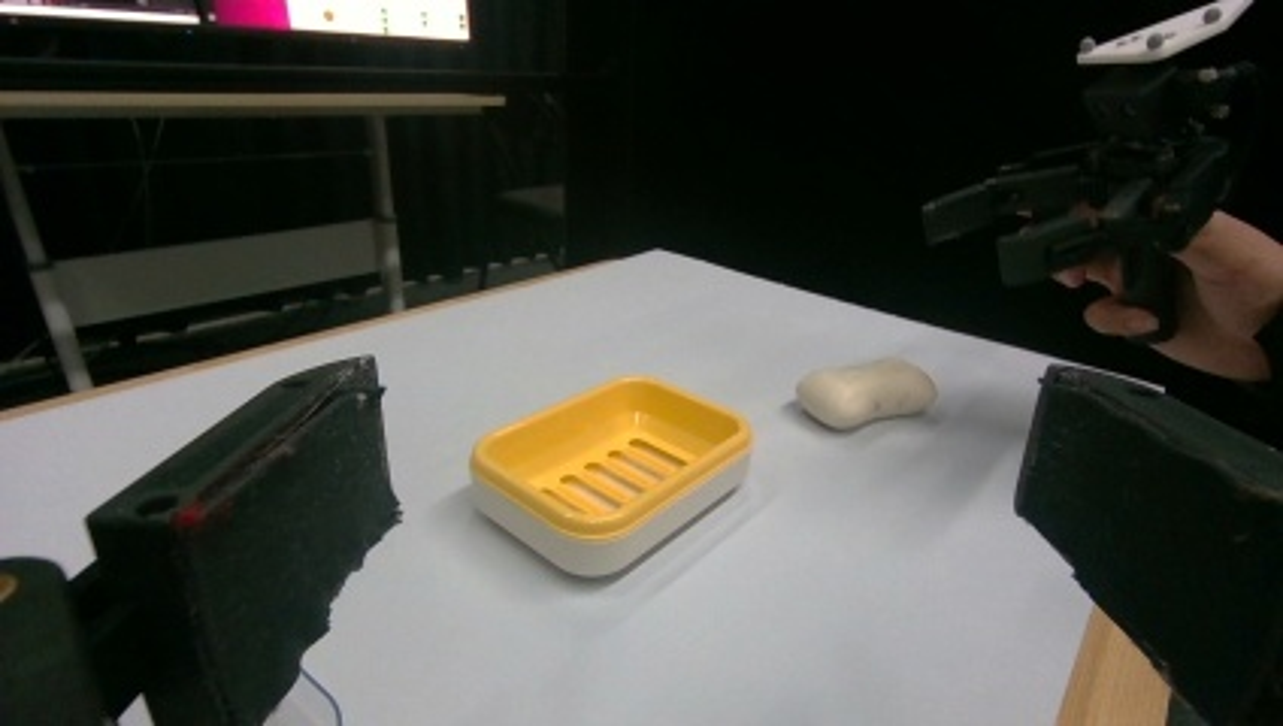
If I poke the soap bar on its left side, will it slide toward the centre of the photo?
No.
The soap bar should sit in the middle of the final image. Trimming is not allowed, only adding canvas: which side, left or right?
Right.
